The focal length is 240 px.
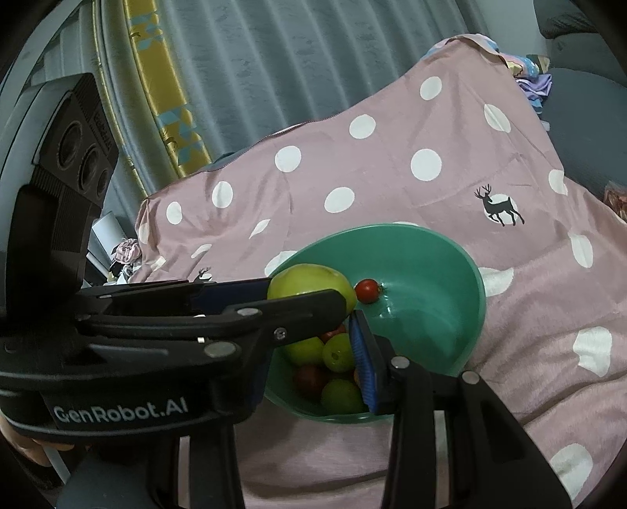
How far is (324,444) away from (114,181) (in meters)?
1.48

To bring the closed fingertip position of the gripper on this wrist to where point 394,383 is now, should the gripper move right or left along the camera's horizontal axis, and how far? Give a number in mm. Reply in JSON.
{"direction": "right", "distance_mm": 25}

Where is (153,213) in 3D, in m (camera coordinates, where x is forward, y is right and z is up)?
(0.640, -0.523, 0.135)

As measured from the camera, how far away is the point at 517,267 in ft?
0.69

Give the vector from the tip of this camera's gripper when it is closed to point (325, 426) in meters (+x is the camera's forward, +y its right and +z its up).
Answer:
(0.036, 0.008, -0.107)

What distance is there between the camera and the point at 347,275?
0.29 metres

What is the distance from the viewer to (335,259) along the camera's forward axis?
0.28 metres

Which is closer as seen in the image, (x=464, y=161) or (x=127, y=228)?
(x=464, y=161)

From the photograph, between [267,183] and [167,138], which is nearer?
[267,183]

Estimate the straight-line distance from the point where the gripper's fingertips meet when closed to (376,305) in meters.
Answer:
0.15

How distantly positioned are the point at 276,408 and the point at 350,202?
0.41 meters

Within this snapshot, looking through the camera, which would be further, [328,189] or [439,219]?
[328,189]

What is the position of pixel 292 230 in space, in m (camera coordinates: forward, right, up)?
(0.488, -0.046, 0.052)

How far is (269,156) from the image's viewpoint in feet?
1.86

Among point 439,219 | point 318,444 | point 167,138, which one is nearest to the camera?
point 318,444

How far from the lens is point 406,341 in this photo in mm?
215

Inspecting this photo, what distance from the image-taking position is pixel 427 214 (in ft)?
1.26

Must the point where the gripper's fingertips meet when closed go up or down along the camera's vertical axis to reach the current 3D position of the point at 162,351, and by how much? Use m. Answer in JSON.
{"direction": "up", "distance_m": 0.017}

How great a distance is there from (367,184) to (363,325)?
0.44 m

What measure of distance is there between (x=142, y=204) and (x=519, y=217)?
3.201 ft

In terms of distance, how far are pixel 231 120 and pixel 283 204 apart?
2.006 ft

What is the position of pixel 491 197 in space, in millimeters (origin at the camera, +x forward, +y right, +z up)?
(336, 315, 105)

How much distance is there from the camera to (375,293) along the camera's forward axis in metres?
0.26

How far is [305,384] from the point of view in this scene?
188mm

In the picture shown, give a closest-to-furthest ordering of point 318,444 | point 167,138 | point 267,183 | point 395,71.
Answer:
point 318,444, point 267,183, point 395,71, point 167,138

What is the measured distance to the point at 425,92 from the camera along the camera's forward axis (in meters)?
0.40

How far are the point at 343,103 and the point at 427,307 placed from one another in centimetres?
90.7
